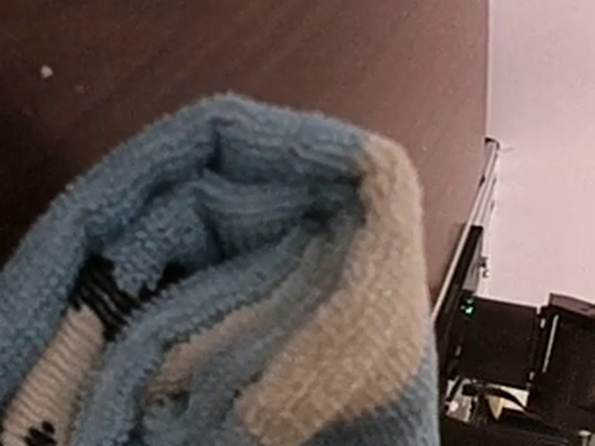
Out of the point at (254, 234) and the point at (574, 425), which is closer in?
A. the point at (254, 234)
B. the point at (574, 425)
-> A. the point at (254, 234)
Out of the point at (447, 192) and the point at (56, 33), which is closer in?
A. the point at (447, 192)
B. the point at (56, 33)
-> B. the point at (56, 33)
Out of the point at (404, 27) and the point at (356, 350), which is closer in?
A. the point at (356, 350)
B. the point at (404, 27)
-> A. the point at (356, 350)
Quick sanity check: the point at (584, 271) more than 300 millimeters out from the camera?
A. No
B. Yes
-> B. Yes
How far from the point at (254, 234) is the point at (56, 33)?
A. 43 millimeters
B. 129 millimeters
C. 74 millimeters
D. 25 millimeters
-> A. 43 millimeters
Q: distance between the point at (356, 350) and the point at (447, 192)?
A. 338 millimeters
B. 505 millimeters
C. 226 millimeters
D. 151 millimeters
-> A. 338 millimeters
What is the Euclidean distance between the point at (404, 27) and the point at (584, 271)?
A. 696 millimeters
B. 475 millimeters
-> B. 475 millimeters
